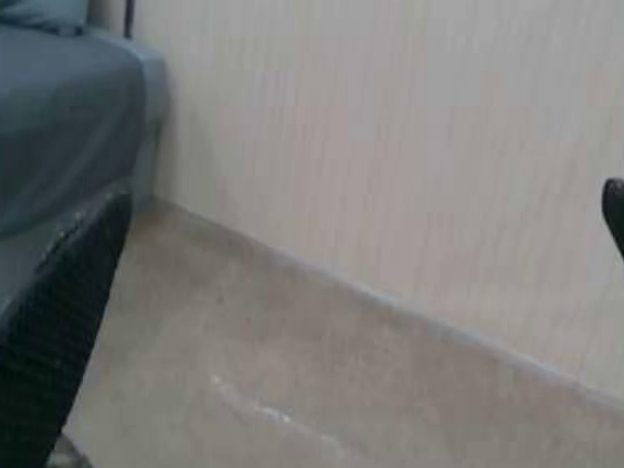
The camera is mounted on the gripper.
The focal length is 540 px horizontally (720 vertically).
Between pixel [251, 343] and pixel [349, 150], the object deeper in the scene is pixel [349, 150].
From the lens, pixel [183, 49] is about 1236 millimeters away.
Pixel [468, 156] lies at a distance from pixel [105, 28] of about 874 millimeters.
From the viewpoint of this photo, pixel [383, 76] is 1081 millimeters away.
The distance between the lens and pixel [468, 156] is 1060 millimeters.
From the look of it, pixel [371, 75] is 1091 millimeters from the camera.
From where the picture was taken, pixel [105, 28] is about 1284 millimeters away.
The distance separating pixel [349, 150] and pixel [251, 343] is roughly 378 millimeters.
